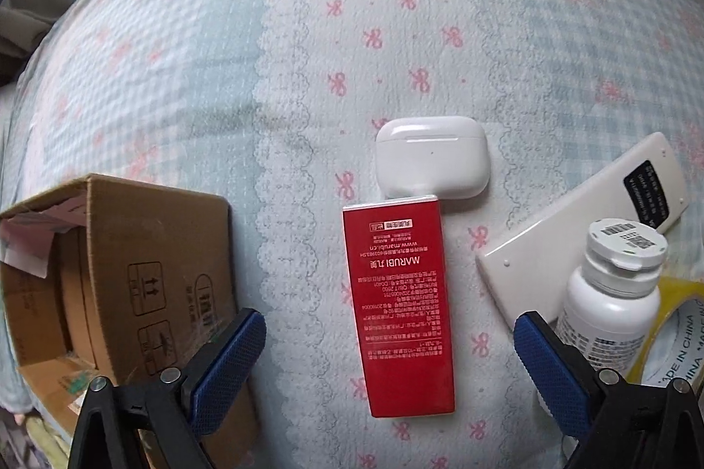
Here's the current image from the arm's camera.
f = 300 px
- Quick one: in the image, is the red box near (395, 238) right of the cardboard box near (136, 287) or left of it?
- right
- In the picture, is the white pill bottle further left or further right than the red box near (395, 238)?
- right
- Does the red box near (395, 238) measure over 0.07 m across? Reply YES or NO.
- NO
